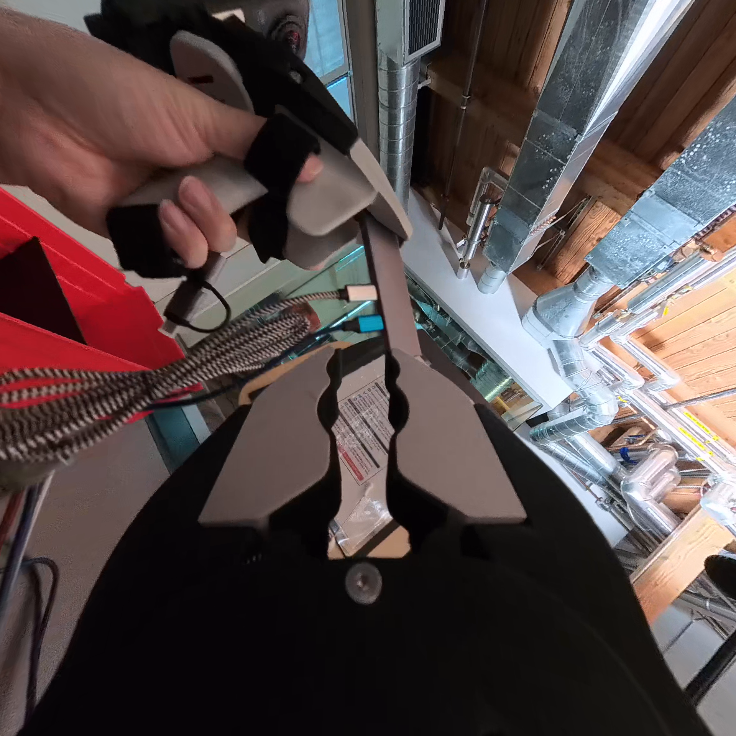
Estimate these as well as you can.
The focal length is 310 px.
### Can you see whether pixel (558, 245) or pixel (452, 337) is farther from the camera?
pixel (452, 337)

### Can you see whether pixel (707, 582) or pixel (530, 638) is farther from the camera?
pixel (707, 582)

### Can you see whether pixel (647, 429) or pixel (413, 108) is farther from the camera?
pixel (647, 429)

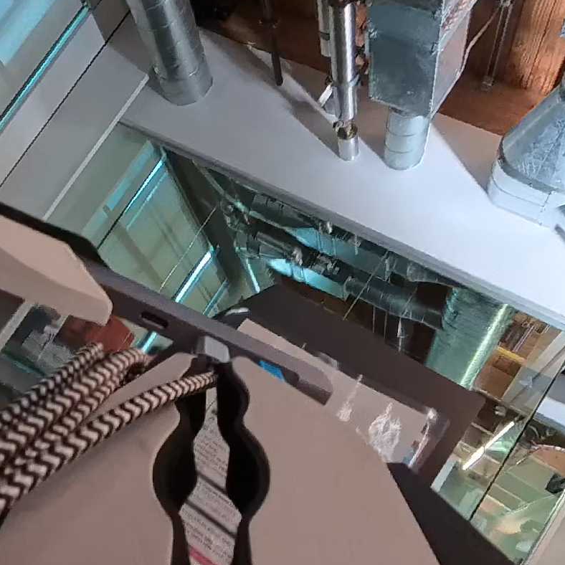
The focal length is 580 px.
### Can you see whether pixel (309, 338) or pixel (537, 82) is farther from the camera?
pixel (537, 82)

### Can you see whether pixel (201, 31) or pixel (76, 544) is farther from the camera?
pixel (201, 31)

